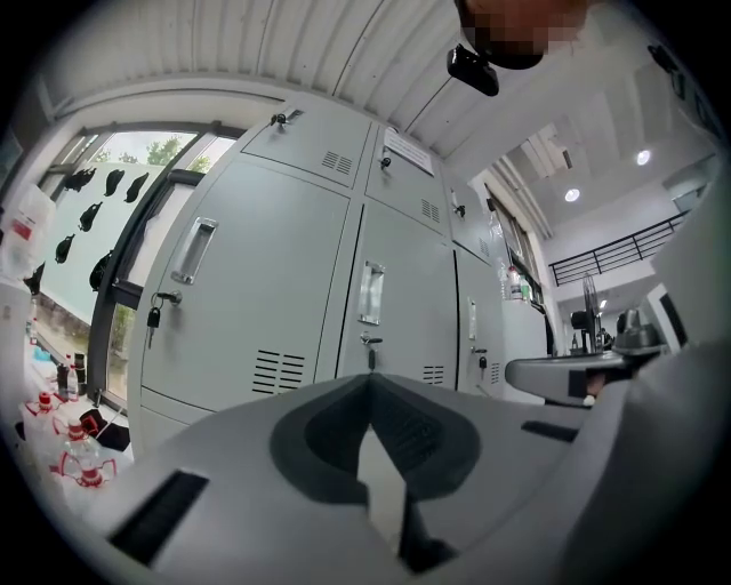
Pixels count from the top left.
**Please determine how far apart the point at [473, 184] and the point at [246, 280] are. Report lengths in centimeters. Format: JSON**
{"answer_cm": 285.0}

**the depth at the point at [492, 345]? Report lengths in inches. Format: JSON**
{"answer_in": 17.8}

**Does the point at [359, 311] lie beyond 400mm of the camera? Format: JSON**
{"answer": false}

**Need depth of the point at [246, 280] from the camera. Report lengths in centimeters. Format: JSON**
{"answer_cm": 22.0}

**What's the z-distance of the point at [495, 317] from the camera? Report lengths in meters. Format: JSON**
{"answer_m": 0.494}

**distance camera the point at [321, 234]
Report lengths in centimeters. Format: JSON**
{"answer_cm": 29.1}

